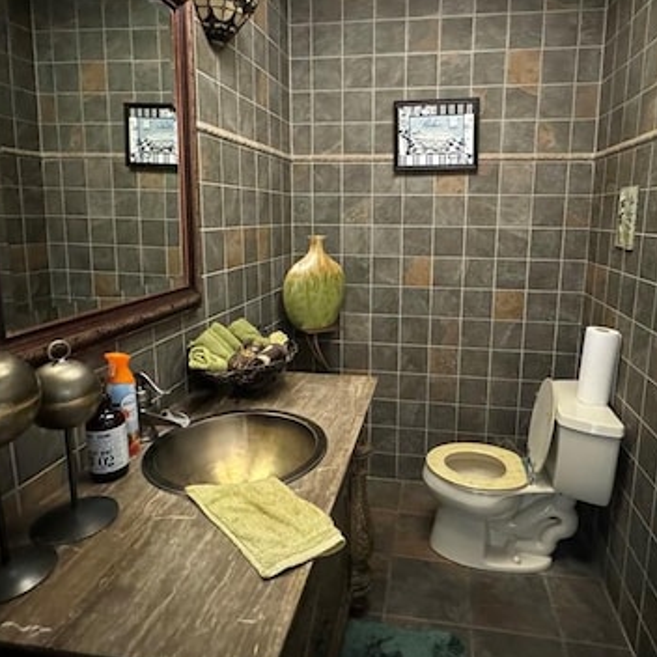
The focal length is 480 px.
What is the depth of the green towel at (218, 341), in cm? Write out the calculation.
Opposite edges: (200, 333), (239, 349)
Real size ≈ 12.8 cm
Size in pixels = √((239 − 200)² + (349 − 333)²) = 42 px
Depth = focal length × real size / size in pixels = 480 × 12.8 / 42 = 146.3 cm
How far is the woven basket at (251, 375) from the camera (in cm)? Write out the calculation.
Opposite edges: (190, 382), (296, 356)
Real size ≈ 32.1 cm
Size in pixels = √((296 − 190)² + (382 − 356)²) = 109 px
Depth = focal length × real size / size in pixels = 480 × 32.1 / 109 = 141.4 cm
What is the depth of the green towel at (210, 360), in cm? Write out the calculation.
Opposite edges: (187, 356), (227, 362)
Real size ≈ 11.8 cm
Size in pixels = √((227 − 187)² + (362 − 356)²) = 40 px
Depth = focal length × real size / size in pixels = 480 × 11.8 / 40 = 141.6 cm
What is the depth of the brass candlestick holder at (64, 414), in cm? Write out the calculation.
Opposite edges: (67, 341), (59, 545)
Real size ≈ 34.0 cm
Size in pixels = √((67 − 59)² + (545 − 341)²) = 204 px
Depth = focal length × real size / size in pixels = 480 × 34.0 / 204 = 80.0 cm
